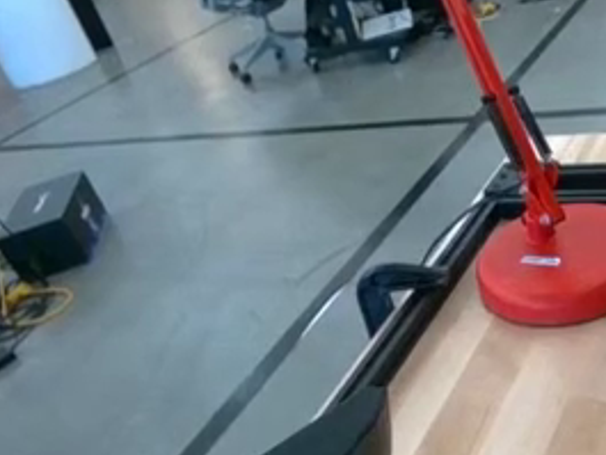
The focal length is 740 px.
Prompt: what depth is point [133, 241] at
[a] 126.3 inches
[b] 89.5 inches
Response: a

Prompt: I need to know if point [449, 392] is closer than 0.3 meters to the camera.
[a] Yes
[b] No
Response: b

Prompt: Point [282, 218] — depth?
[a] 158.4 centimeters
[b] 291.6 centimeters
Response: b

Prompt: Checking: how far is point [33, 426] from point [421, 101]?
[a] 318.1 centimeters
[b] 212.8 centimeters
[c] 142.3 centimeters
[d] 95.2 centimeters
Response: b

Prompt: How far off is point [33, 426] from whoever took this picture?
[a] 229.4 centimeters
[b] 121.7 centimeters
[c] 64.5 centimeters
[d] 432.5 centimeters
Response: a

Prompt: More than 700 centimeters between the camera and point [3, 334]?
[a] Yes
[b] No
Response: b

